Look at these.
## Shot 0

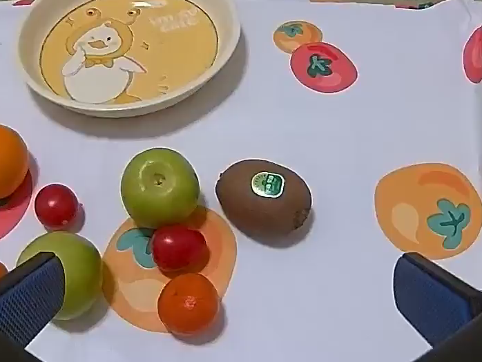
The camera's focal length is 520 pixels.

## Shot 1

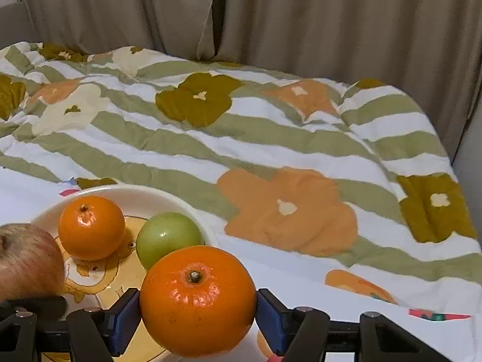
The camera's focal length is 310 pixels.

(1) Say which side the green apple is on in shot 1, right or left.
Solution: left
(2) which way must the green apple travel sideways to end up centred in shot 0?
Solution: right
